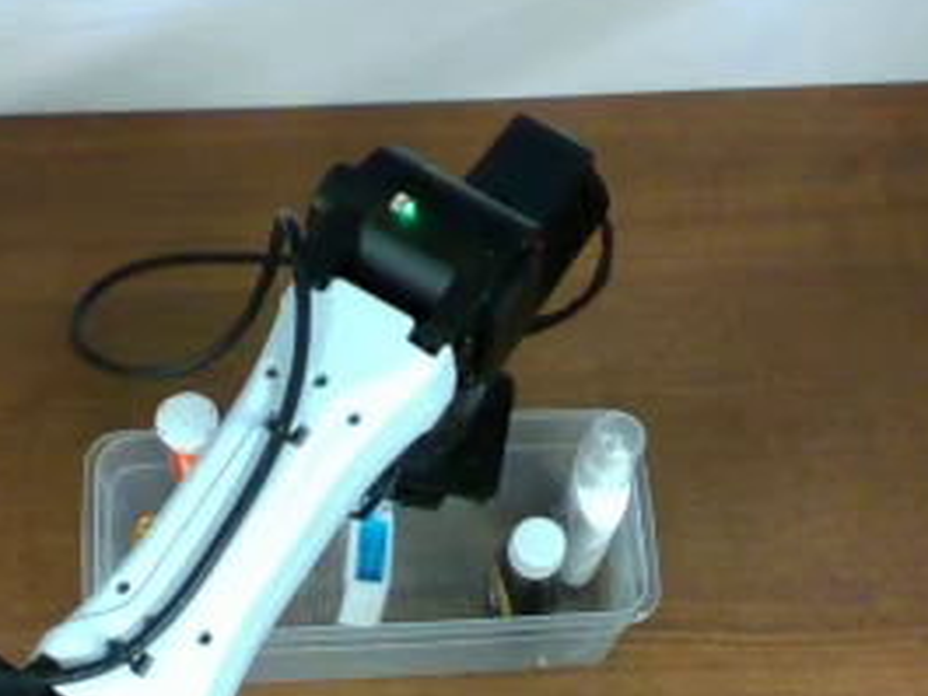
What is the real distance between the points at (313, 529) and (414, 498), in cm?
20.5
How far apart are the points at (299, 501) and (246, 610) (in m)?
0.041
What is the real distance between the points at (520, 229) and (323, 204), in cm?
7.4
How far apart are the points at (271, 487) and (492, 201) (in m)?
0.131
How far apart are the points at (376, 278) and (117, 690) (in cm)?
16.8
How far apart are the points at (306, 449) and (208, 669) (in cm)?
8.2
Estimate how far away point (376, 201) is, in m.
0.564
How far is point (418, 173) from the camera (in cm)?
56.8
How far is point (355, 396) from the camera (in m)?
0.547
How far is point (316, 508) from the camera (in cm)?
54.3
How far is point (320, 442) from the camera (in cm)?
54.4
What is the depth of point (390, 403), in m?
0.548
